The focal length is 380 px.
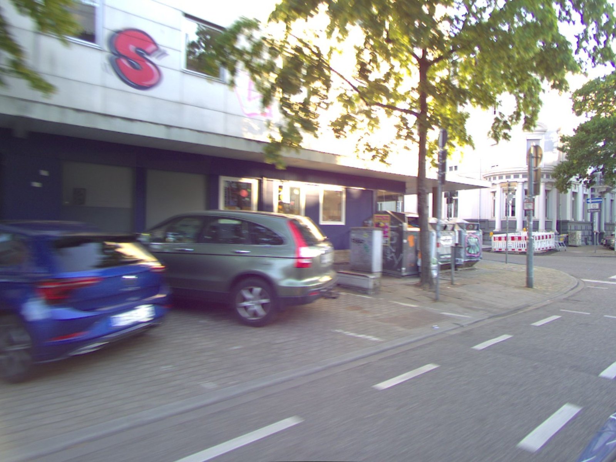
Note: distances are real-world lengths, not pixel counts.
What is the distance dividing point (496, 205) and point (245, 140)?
1015 inches

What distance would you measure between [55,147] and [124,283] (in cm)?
589

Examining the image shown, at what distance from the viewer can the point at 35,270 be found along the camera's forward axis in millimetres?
3660

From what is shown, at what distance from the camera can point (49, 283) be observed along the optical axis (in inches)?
143

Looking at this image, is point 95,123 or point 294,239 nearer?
point 294,239

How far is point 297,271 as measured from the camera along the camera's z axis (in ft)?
18.0

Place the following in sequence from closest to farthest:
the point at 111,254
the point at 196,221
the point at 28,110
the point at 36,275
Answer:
the point at 36,275
the point at 111,254
the point at 196,221
the point at 28,110

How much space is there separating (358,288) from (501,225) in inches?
931

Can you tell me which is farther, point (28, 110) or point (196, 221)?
point (28, 110)

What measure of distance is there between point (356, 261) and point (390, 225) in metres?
2.26

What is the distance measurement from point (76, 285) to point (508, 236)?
2461 cm

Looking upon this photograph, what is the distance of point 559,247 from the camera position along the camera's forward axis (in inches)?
925

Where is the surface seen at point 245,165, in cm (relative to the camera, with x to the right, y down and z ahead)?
(-183, -184, 1121)

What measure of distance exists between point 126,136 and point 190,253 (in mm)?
4025

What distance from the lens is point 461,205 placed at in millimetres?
30705

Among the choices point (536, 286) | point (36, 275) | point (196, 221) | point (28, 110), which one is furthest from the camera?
point (536, 286)

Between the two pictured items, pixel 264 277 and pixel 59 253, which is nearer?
pixel 59 253

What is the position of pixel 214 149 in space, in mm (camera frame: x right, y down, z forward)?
(-2394, -2014, 9803)

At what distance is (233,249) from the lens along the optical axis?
577cm

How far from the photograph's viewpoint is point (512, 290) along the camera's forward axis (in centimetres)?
914

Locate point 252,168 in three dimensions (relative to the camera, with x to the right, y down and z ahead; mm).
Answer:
(-1648, -1790, 11356)

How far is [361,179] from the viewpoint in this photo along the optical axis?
1425 cm

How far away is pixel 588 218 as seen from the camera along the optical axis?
31.8 meters
